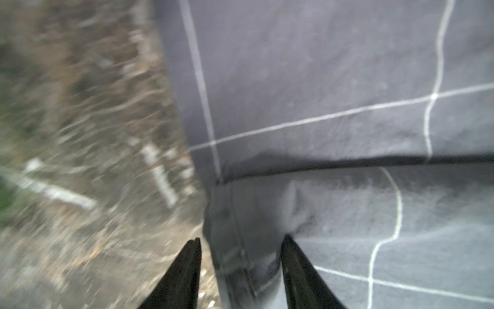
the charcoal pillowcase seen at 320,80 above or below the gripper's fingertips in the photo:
Above.
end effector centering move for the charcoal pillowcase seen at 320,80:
31 mm to the right and 80 mm up.
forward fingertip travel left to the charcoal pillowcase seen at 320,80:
13 mm.
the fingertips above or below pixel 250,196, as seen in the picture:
Below.
